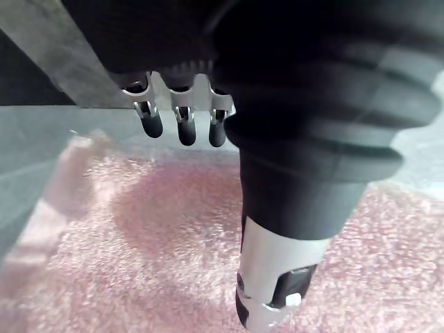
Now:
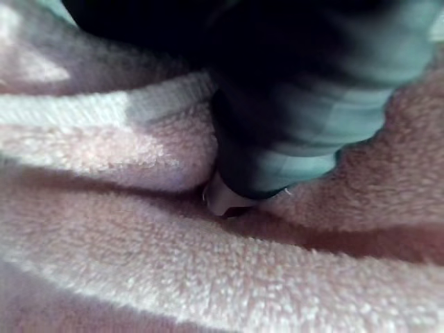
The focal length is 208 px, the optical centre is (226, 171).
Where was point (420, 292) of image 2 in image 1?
out of view
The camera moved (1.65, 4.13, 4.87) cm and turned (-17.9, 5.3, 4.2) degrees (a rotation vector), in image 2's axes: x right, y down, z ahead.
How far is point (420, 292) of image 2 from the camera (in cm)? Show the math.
Match in image 1: out of view, so can't triangulate
Depth by eye ≈ 8.4 cm
